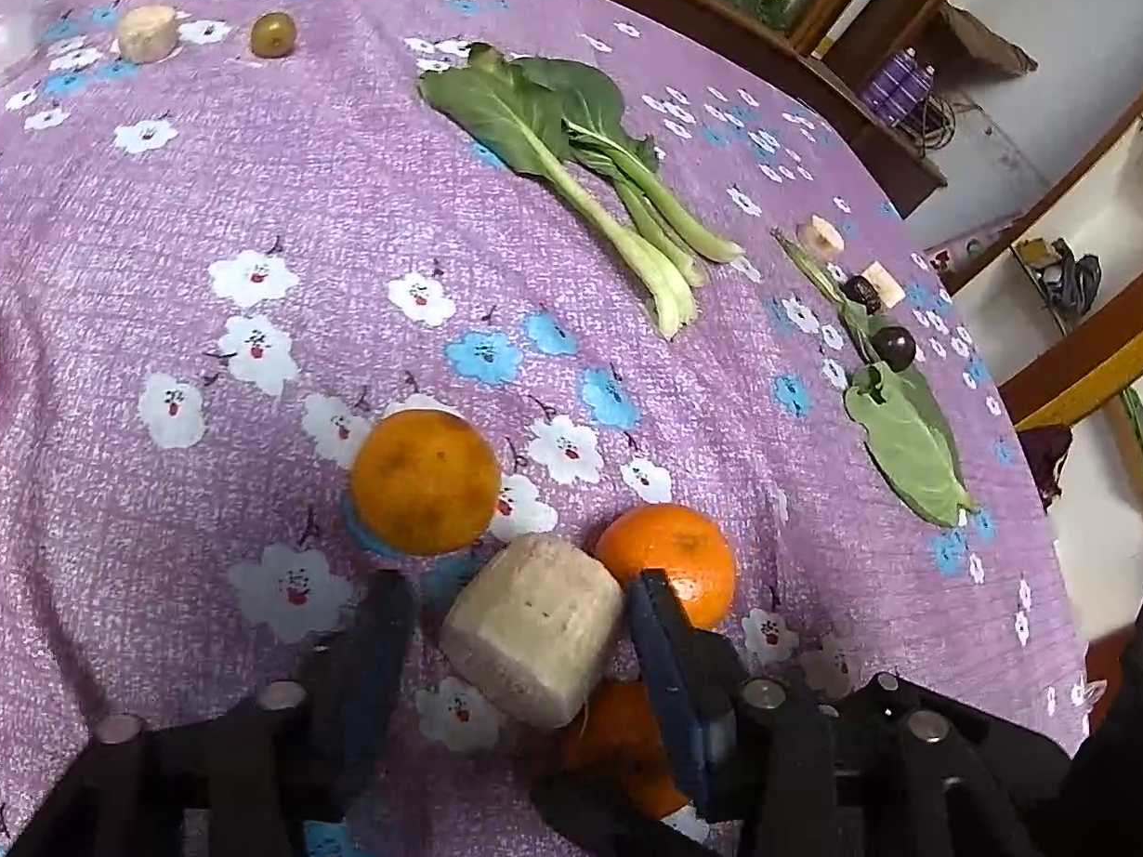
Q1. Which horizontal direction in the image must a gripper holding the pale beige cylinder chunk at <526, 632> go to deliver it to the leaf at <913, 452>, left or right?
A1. right

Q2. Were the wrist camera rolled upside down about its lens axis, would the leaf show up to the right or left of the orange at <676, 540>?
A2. left

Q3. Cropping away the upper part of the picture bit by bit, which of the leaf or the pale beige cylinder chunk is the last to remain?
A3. the pale beige cylinder chunk

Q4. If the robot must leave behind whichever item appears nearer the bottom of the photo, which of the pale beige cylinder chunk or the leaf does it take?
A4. the leaf

